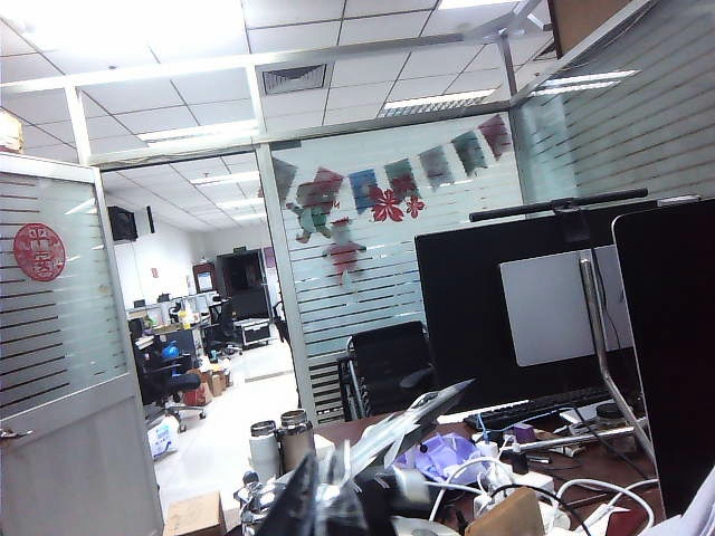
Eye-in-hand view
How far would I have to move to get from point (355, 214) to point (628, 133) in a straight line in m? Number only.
1.39

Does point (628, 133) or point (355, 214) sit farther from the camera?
point (355, 214)

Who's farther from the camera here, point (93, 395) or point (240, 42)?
point (240, 42)

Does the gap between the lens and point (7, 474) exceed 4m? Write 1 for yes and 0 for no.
0

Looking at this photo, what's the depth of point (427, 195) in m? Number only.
2.91

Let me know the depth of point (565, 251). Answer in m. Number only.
1.11

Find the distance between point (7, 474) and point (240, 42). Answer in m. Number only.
2.49

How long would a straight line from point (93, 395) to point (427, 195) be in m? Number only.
1.95

